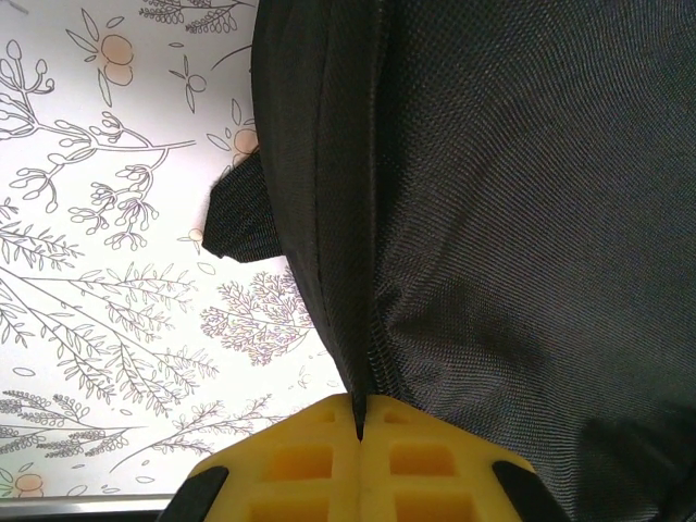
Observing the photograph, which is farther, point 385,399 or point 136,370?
point 136,370

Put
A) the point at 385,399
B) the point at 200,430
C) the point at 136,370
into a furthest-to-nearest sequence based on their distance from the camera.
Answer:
1. the point at 200,430
2. the point at 136,370
3. the point at 385,399

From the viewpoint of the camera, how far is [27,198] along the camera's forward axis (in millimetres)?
164

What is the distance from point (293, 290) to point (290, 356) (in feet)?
0.127

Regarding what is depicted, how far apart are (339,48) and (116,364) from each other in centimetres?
18.0

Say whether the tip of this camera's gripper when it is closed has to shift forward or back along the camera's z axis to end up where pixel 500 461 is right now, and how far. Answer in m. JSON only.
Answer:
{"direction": "back", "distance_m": 0.029}

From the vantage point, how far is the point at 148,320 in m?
0.196

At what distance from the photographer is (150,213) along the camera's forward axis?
18.1 cm

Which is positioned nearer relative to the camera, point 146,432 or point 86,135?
point 86,135

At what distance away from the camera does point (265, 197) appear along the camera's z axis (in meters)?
0.194

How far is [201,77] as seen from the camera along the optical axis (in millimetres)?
171

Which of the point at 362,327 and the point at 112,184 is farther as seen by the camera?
the point at 112,184

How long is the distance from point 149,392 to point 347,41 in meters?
0.191

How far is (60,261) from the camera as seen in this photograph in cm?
17.5

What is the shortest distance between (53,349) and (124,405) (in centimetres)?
4.3

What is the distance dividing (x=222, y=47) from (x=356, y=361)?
143 mm

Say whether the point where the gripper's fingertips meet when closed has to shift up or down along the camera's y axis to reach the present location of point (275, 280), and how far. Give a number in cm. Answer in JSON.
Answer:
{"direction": "up", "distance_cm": 2.5}

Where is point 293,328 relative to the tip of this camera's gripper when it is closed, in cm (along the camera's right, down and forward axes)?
(-3.3, 0.1, 13.0)

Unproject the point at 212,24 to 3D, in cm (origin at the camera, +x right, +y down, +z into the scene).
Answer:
(-5.5, -9.4, 16.6)

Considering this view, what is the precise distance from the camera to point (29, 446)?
19.7 centimetres

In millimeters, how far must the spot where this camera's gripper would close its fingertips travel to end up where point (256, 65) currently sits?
136

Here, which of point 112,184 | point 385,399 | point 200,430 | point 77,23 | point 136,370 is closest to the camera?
point 385,399

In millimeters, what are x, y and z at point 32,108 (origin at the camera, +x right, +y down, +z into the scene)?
(-118, -57, 155)

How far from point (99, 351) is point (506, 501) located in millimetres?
194

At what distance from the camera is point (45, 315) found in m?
0.180

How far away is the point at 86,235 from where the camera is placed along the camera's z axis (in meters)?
0.175

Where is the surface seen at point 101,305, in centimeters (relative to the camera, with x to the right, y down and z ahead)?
(-11.1, 1.9, 18.7)
